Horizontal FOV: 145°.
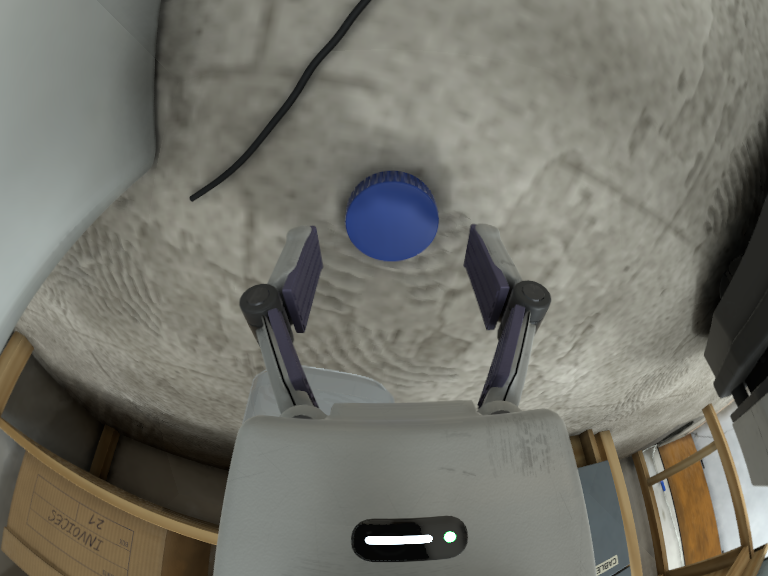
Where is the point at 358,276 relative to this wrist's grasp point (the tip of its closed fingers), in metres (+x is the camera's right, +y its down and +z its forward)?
(-0.022, 0.007, 0.068)

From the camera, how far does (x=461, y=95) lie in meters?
0.124

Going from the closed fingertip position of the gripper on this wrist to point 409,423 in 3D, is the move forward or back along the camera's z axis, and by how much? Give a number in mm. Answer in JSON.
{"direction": "back", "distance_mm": 80}

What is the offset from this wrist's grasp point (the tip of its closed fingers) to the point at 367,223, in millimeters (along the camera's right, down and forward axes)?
(-13, -19, 21)

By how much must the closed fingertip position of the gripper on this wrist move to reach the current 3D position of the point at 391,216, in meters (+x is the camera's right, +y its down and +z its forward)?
(-0.001, -0.023, 0.018)

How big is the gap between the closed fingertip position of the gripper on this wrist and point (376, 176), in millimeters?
46

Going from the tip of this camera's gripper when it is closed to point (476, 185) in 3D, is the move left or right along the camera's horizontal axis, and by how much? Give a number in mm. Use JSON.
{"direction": "right", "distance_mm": 47}

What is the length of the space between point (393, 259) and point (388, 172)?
49mm

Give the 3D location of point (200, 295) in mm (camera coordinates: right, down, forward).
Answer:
(-150, 6, 218)

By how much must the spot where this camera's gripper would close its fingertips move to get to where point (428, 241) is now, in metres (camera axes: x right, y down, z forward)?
(0.020, -0.011, 0.029)

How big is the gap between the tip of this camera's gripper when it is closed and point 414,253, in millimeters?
37

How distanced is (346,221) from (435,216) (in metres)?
0.046

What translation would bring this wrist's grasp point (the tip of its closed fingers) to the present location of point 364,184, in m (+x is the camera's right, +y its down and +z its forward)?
(-0.014, -0.038, 0.012)

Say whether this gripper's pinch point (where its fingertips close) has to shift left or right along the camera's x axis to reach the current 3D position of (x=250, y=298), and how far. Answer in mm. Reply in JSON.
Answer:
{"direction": "left", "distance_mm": 50}

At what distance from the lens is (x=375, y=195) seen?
14.5cm

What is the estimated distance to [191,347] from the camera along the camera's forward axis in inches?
10.58

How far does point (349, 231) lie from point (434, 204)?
0.047 meters

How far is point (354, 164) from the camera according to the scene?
0.493 feet

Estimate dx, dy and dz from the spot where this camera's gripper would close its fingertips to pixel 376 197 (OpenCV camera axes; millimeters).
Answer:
(-8, -31, 10)

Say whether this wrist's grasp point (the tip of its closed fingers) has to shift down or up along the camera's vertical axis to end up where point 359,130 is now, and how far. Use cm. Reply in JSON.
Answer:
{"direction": "up", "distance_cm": 6.4}
